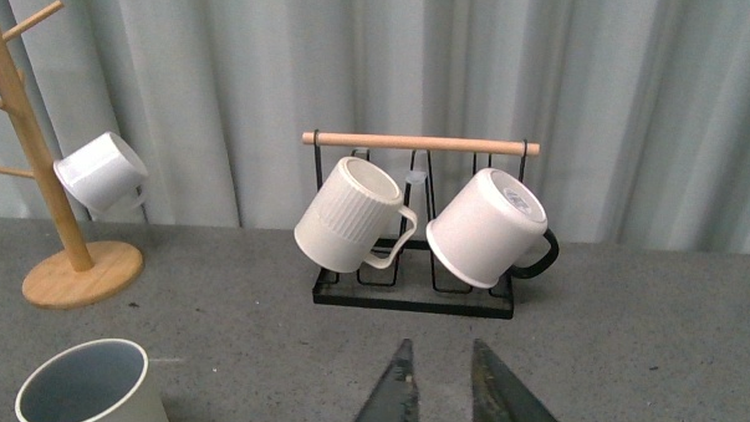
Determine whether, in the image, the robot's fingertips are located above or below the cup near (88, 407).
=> above
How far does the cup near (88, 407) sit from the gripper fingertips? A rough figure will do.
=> 15 inches
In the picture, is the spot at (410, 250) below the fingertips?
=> no
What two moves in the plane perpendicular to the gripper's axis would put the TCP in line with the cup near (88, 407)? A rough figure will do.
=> 9 inches to the left / 9 inches down
